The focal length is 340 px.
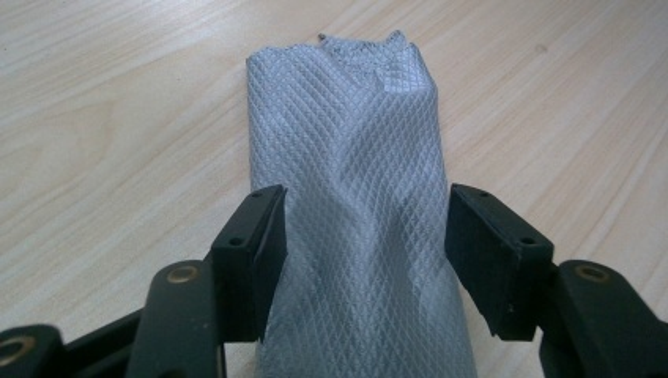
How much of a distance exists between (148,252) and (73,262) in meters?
0.03

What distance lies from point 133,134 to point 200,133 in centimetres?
2.7

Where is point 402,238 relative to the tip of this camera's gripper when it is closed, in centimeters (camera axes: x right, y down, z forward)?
(0.9, 0.6, -2.0)

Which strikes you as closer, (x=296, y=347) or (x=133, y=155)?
(x=296, y=347)

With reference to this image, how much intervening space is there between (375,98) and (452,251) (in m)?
0.05

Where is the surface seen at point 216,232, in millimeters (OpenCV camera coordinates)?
(-43, 16, 124)

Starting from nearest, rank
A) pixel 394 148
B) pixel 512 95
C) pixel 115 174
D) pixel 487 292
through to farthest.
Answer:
pixel 487 292
pixel 394 148
pixel 115 174
pixel 512 95

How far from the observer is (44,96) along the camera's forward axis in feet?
0.46

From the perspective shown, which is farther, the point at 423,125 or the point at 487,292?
the point at 423,125

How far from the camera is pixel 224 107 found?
14.4 cm

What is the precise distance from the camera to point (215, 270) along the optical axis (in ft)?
0.22

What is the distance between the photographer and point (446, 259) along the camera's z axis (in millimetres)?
95

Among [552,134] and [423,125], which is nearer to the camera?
[423,125]

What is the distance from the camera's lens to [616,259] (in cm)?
12.9

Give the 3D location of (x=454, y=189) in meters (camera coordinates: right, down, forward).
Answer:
(0.032, 0.000, 0.090)

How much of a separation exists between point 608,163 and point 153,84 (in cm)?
19.9

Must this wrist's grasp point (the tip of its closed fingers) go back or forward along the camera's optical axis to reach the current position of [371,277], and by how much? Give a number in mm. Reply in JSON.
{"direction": "back", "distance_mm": 29}

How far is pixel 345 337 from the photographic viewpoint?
0.08m

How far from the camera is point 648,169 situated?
145 mm

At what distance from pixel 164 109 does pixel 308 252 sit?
0.312ft

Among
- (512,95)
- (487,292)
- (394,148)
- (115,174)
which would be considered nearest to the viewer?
(487,292)

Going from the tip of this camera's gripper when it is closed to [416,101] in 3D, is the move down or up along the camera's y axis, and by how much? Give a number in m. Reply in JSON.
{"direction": "up", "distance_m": 0.036}

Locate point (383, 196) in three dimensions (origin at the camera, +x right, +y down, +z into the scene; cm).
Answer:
(1.4, 0.2, 9.5)

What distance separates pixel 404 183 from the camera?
0.10 metres

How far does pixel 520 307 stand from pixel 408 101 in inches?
2.70

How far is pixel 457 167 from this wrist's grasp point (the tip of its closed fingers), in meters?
0.05

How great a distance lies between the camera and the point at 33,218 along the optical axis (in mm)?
121
